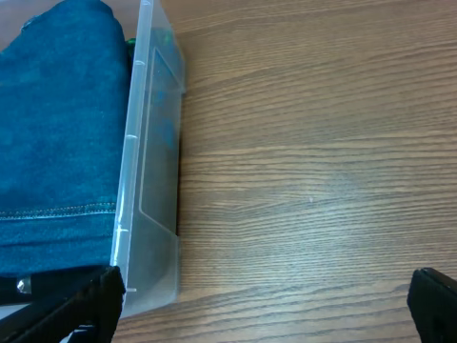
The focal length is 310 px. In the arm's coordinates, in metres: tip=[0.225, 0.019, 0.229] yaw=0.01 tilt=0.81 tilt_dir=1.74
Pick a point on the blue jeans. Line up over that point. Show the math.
Blue jeans: pixel (45, 132)
Spot straight below the gripper: (305, 287)
Gap right in the picture ≈ -0.242 m
Gap up in the picture ≈ 0.138 m
Picture right, in the arm's axes = (cos(yaw), sin(yaw)) = (cos(0.01), sin(0.01)) = (1.000, 0.010)
Picture up, in the arm's axes = (-sin(yaw), cos(yaw)) = (-0.010, 1.000)
Move = gap right × picture right + gap up × picture up = -0.242 × (1.000, 0.010) + 0.138 × (-0.010, 1.000) = (-0.243, 0.136) m
Goal = tip + move = (0.225, 0.019) + (-0.243, 0.136) = (-0.018, 0.155) m
Length of the move = √((-0.243)² + 0.136²) = 0.278 m
Lined up before moving (within 0.02 m)? 0.278 ≥ 0.02, so no
